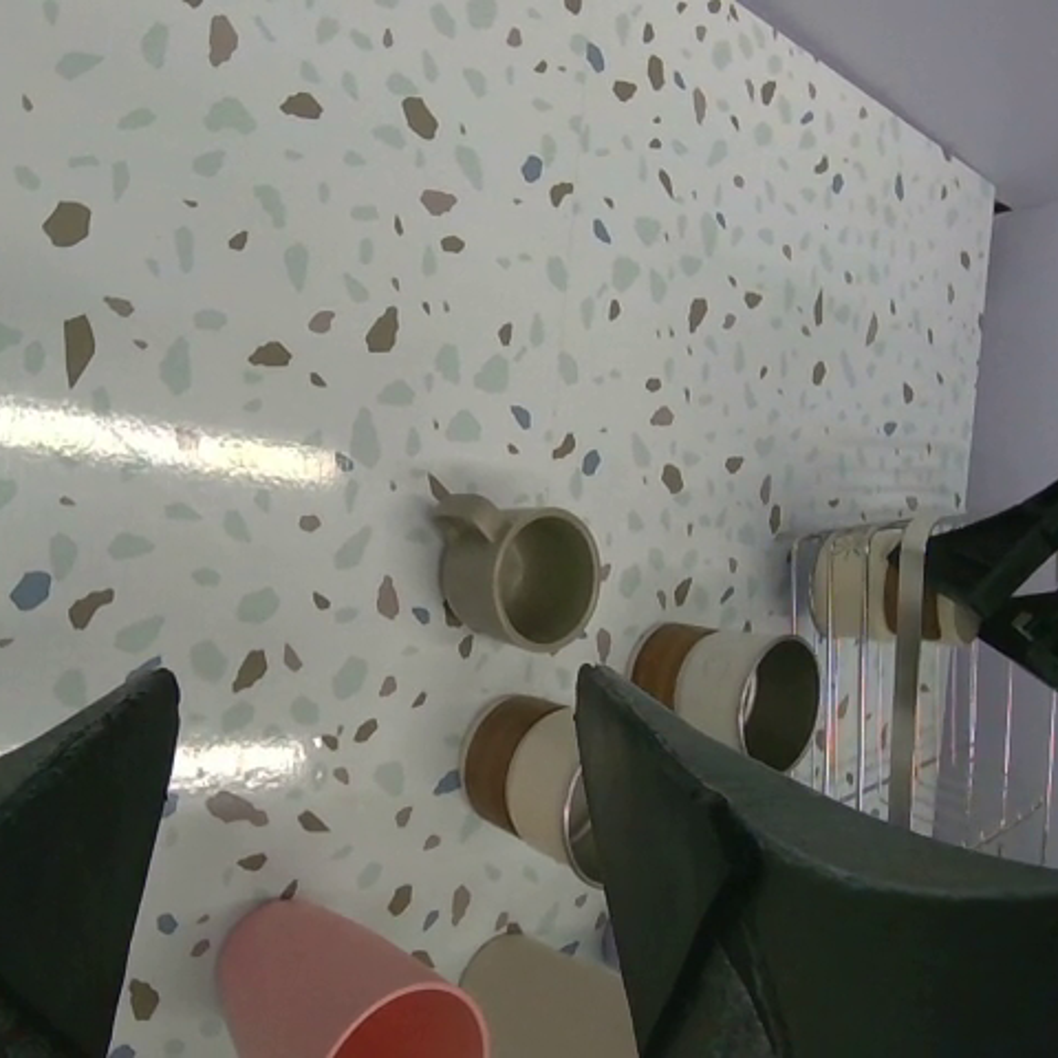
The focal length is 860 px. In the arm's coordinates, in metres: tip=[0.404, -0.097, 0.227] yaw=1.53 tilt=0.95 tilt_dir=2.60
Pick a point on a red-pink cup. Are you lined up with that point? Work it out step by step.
Red-pink cup: at (316, 986)
Spot straight below the gripper: (79, 577)
Error right in the picture: about 0.062 m
Error up in the picture: about -0.143 m
Picture right, in the arm's axes = (cos(yaw), sin(yaw)) = (cos(1.53), sin(1.53)) = (0.041, 0.999)
Picture up, in the arm's axes = (-sin(yaw), cos(yaw)) = (-0.999, 0.041)
Move = error right * picture right + error up * picture up = 0.062 * (0.041, 0.999) + (-0.143) * (-0.999, 0.041) = (0.145, 0.056) m
Goal = tip + move = (0.404, -0.097) + (0.145, 0.056) = (0.549, -0.041) m
Distance to move = sqrt(0.145^2 + 0.056^2) = 0.155 m
Lined up (within 0.02 m)? 0.155 >= 0.02, so no
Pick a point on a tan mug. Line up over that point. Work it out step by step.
Tan mug: at (523, 776)
Spot straight below the gripper: (79, 577)
Error right in the picture: about 0.183 m
Error up in the picture: about -0.097 m
Picture right, in the arm's axes = (cos(yaw), sin(yaw)) = (cos(1.53), sin(1.53)) = (0.041, 0.999)
Picture up, in the arm's axes = (-sin(yaw), cos(yaw)) = (-0.999, 0.041)
Move = error right * picture right + error up * picture up = 0.183 * (0.041, 0.999) + (-0.097) * (-0.999, 0.041) = (0.104, 0.179) m
Goal = tip + move = (0.404, -0.097) + (0.104, 0.179) = (0.508, 0.082) m
Distance to move = sqrt(0.104^2 + 0.179^2) = 0.207 m
Already lined up (within 0.02 m)? 0.207 >= 0.02, so no
